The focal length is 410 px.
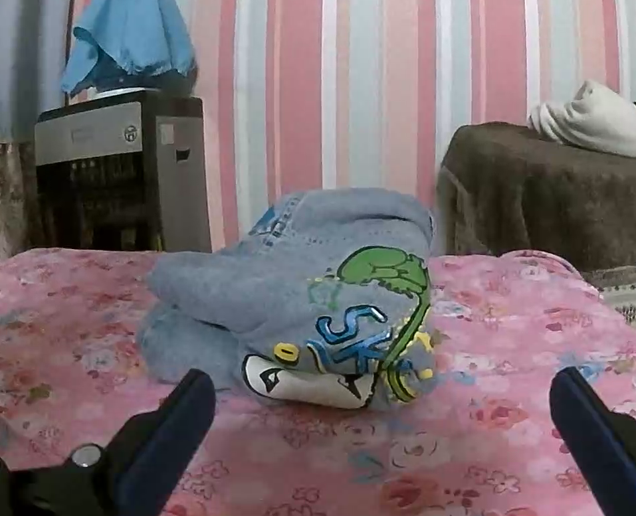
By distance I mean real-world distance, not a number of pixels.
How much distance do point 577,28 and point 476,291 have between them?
2.917 feet

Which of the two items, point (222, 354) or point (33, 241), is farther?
point (33, 241)

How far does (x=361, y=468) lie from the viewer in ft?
0.692

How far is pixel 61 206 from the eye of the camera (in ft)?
2.807

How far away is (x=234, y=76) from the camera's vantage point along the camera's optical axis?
3.305 ft

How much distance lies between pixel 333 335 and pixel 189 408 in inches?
6.38

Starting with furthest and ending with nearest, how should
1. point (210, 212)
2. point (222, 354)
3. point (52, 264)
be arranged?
point (210, 212) > point (52, 264) > point (222, 354)

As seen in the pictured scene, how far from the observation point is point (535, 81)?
0.871 meters

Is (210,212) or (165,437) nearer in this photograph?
(165,437)

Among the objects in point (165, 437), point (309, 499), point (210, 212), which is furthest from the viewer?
point (210, 212)

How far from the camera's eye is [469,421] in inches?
9.30

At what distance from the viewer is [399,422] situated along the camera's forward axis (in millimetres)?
248

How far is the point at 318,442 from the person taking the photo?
0.237 m

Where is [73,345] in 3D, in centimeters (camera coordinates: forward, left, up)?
(36.5, 25.7, -9.0)

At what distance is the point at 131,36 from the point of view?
77.9 cm

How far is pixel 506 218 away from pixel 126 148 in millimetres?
737

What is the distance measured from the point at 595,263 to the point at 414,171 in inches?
22.83

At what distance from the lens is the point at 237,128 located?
3.444 ft

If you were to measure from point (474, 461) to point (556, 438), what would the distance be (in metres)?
0.057

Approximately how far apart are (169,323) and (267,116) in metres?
0.828

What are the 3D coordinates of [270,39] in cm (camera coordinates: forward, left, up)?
(96.0, 14.0, 56.5)

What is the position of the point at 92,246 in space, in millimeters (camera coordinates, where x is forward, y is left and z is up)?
(923, 571, 25)
